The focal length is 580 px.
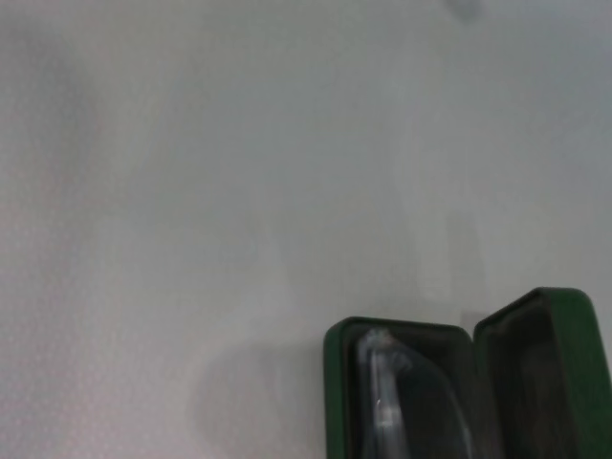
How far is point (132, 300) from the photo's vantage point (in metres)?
0.213

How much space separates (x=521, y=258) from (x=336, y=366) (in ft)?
0.426

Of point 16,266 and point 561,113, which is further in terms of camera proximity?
point 561,113

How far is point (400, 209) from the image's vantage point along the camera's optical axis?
0.908 feet

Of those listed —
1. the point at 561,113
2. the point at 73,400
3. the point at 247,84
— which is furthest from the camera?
the point at 561,113

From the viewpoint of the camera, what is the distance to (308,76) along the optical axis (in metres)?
0.283

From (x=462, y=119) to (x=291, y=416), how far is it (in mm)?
185

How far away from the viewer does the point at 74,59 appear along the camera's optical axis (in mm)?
237

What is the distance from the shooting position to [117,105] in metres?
0.238

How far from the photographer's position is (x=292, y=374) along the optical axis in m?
0.229

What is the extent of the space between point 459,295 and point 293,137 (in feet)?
0.352

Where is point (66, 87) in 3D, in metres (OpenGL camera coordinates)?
(-0.098, 0.057, -0.232)

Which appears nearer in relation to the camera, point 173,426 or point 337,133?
point 173,426

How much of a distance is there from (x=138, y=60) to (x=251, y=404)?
151mm

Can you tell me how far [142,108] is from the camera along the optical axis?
9.53 inches

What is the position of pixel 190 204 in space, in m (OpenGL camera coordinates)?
(-0.050, 0.011, -0.236)

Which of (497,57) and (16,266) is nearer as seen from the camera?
(16,266)

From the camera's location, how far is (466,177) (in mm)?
301

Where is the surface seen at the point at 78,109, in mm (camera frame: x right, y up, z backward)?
(-92, 48, -231)

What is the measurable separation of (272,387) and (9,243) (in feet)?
0.355

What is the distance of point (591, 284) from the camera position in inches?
12.30

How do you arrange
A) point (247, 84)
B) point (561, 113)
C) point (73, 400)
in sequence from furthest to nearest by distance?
point (561, 113)
point (247, 84)
point (73, 400)

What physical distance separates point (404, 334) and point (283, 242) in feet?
0.207
